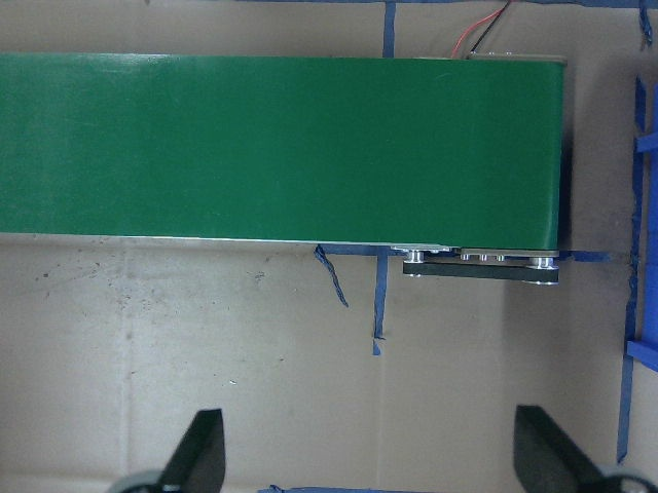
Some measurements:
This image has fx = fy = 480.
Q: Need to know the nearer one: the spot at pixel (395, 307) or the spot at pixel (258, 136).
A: spot at pixel (258, 136)
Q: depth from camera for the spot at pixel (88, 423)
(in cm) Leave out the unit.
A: 47.8
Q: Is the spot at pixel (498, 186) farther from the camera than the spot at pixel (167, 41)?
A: no
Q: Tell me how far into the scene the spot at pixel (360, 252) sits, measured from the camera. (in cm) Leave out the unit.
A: 46.3
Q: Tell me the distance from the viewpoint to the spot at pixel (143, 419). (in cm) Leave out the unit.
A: 47.6
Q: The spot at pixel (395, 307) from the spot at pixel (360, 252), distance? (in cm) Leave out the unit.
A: 6.4
